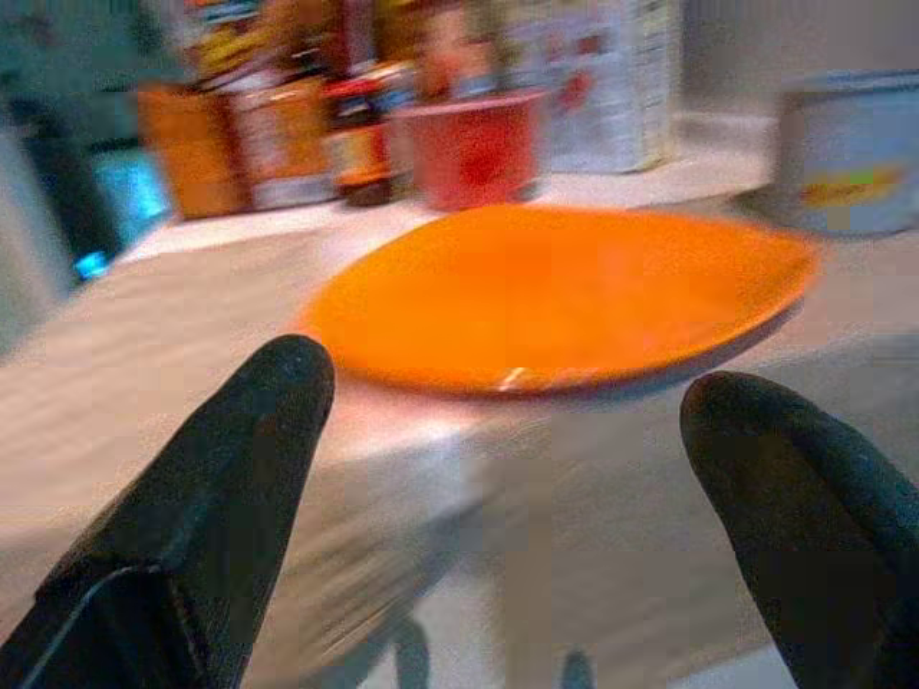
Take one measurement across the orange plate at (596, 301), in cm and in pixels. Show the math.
Real span ≈ 20.1 cm
Edges: (320, 293), (784, 307)
Span in the image = √((784 − 320)² + (307 − 293)²) = 464 px
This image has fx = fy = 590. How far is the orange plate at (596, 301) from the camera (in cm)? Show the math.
Distance = focal length × real span ÷ span in the image = 590 × 20.1 ÷ 464 = 25.6 cm
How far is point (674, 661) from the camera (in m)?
0.310
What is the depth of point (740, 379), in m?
0.091
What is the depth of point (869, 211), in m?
0.300
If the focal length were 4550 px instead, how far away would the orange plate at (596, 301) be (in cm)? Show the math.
Distance = focal length × real span ÷ span in the image = 4550 × 20.1 ÷ 464 = 197.1 cm
